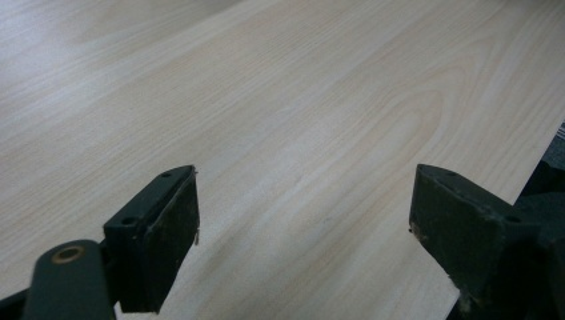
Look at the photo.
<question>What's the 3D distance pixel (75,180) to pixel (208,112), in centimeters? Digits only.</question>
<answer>7.1</answer>
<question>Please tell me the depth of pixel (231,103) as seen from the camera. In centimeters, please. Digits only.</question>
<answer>16.3</answer>
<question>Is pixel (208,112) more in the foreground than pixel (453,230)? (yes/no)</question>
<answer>no</answer>
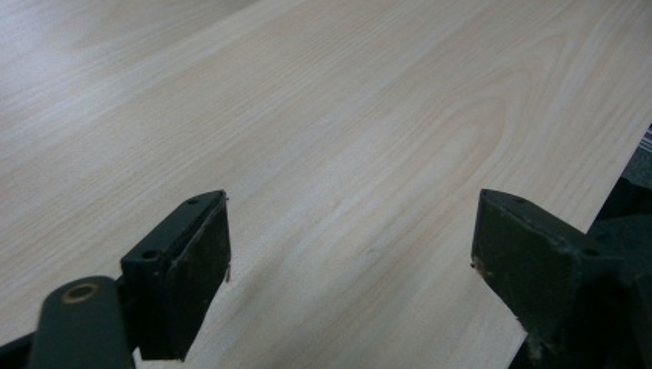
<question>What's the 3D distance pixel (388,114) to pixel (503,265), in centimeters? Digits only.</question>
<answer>10.1</answer>
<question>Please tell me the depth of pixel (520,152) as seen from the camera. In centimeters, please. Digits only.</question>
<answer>15.8</answer>
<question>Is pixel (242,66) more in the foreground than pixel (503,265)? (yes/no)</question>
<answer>no</answer>
